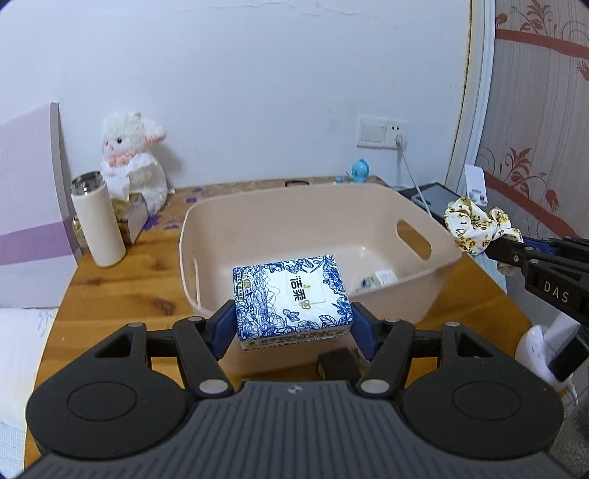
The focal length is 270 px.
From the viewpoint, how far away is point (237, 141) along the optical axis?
616 millimetres

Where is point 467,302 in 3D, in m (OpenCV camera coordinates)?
(0.264, 0.096, 0.353)

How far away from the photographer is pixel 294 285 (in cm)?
14.1

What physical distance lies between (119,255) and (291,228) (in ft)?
0.956

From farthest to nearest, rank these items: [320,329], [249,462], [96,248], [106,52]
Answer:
[106,52] → [96,248] → [320,329] → [249,462]

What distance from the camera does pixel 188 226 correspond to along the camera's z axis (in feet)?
0.965

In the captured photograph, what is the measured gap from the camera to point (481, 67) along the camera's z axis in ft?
1.964

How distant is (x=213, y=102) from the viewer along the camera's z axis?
546 mm

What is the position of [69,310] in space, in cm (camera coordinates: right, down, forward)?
(-33.2, 10.3, 29.5)

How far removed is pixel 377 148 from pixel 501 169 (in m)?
0.425

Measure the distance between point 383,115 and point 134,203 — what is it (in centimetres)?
64.5

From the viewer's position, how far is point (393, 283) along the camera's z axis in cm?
21.6

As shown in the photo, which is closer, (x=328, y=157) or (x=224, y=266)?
(x=224, y=266)

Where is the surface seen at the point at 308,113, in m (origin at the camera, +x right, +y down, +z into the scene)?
(0.033, -0.308, 0.621)

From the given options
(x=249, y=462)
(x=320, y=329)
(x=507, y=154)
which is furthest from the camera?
(x=507, y=154)

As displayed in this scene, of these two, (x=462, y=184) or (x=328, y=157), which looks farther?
(x=462, y=184)

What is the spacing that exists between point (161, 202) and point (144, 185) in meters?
0.060

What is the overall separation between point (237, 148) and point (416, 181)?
0.575 m

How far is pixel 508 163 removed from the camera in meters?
0.632

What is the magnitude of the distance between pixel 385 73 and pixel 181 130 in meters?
0.537

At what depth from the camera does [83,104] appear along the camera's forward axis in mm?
438

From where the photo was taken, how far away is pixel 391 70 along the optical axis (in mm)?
597

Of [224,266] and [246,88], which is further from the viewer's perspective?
[246,88]
